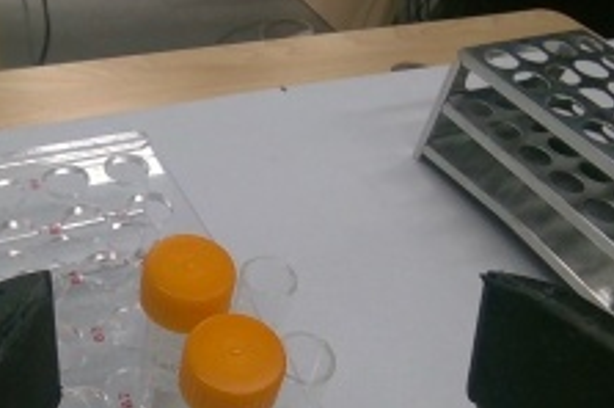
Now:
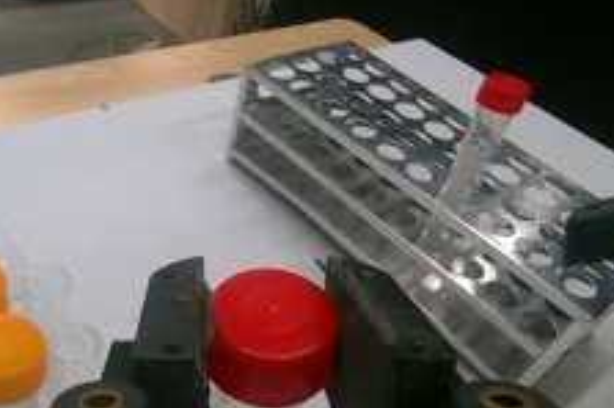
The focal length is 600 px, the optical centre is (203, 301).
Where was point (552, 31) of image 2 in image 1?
out of view
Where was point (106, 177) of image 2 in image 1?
[282, 163]
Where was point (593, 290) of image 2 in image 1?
out of view
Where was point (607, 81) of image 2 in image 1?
out of view
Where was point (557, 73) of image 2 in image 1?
out of view
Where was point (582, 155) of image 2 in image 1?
out of view
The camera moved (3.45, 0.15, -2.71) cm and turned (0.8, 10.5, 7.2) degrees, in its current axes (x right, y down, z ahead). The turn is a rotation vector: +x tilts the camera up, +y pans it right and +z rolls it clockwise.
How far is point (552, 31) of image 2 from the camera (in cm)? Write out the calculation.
Match in image 1: out of view, so can't triangulate
Estimated depth ≈ 99.2 cm
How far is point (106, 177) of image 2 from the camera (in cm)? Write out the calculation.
Match in image 1: (282, 163)
Lens distortion: small
Corrected for the turn = (282, 163) rotated by (-0.8, -10.5, -7.2) degrees = (155, 171)
Parallax in x = 155 − 106 = 49 px
Pixels from centre = 155 − 203 = -48 px
Depth = (focal length × move right − pixels from centre × move ahead) ÷ parallax = (600 × 3.45 − (-48) × (-2.71)) ÷ 49 = (2070 − 130.08) ÷ 49 = 1939.92 ÷ 49 = 39.6 cm
